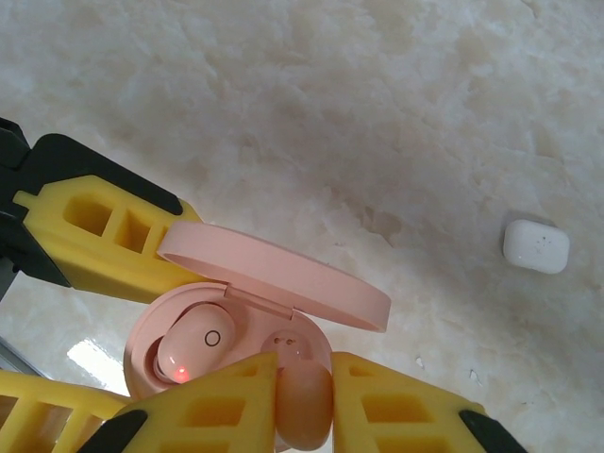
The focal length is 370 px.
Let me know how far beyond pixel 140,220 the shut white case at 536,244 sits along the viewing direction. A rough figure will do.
236 mm
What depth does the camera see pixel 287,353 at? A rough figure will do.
106 mm
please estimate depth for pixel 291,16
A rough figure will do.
383 mm
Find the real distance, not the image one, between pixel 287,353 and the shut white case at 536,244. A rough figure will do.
321 mm
